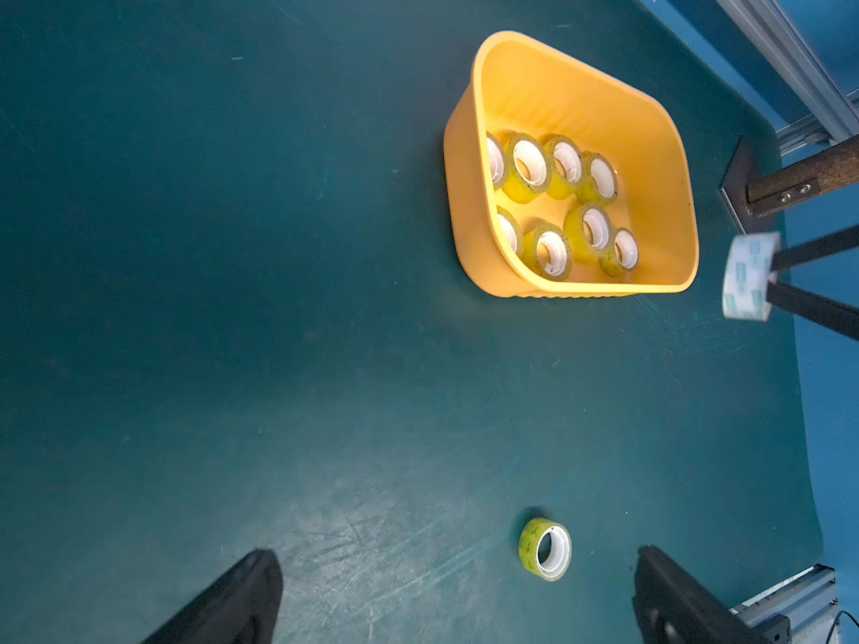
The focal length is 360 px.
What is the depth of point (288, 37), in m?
0.225
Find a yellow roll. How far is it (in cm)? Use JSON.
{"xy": [598, 190], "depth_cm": 34.6}
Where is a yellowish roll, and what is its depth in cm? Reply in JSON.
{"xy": [587, 224], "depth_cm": 33.8}
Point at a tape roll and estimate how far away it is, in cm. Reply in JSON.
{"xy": [548, 569], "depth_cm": 27.3}
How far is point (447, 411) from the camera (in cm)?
25.5
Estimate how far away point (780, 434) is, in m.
0.534
